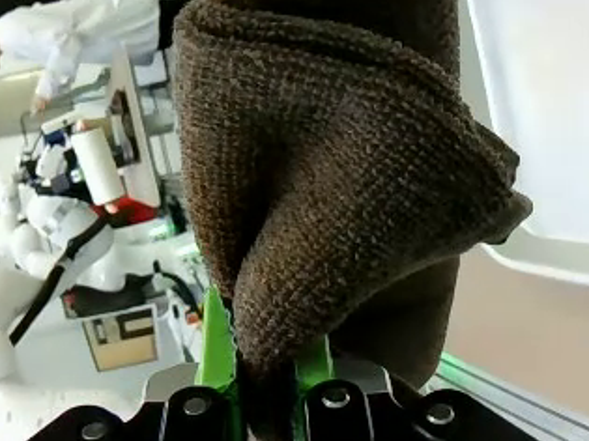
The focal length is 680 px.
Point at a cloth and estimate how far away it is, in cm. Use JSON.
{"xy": [344, 178], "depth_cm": 11.7}
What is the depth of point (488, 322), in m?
0.49
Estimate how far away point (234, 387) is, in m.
0.12
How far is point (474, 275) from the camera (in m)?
0.50
